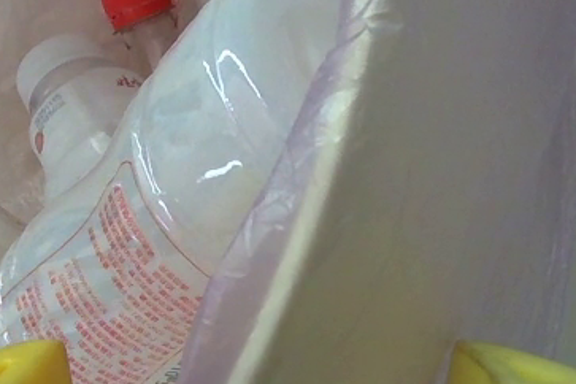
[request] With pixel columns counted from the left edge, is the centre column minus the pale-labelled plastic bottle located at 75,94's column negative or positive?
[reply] positive
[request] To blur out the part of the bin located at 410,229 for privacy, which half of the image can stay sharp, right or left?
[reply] left
